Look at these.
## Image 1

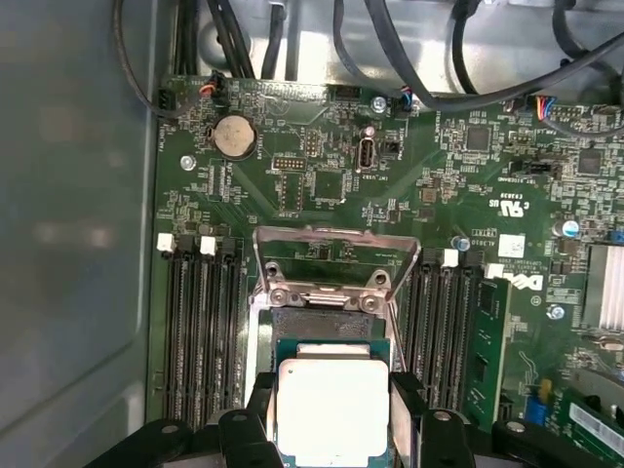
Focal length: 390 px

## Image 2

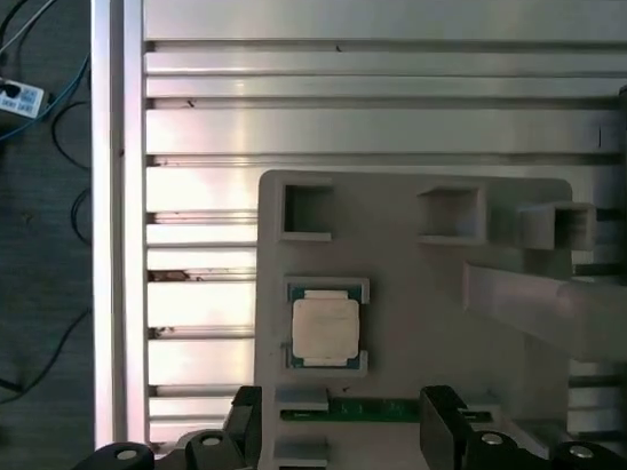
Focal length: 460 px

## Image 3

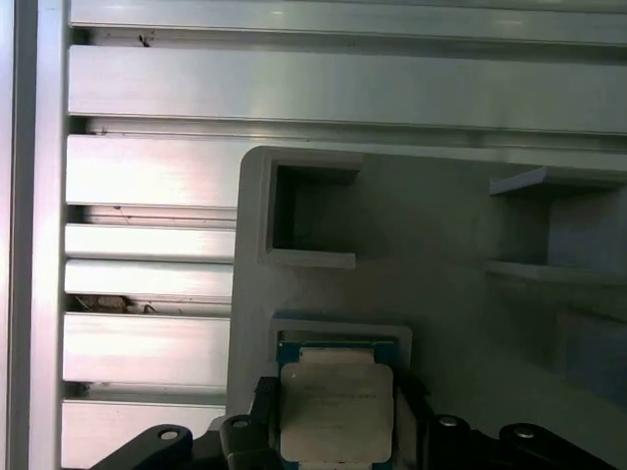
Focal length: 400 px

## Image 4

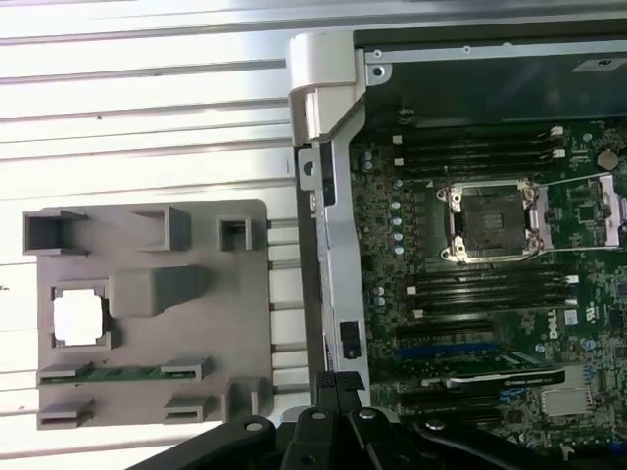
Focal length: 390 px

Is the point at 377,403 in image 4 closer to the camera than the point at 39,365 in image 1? no
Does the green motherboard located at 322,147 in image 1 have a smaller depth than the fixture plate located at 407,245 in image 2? yes
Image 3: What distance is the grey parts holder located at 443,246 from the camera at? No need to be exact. roughly 169 mm
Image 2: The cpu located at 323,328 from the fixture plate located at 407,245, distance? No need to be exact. roughly 80 mm
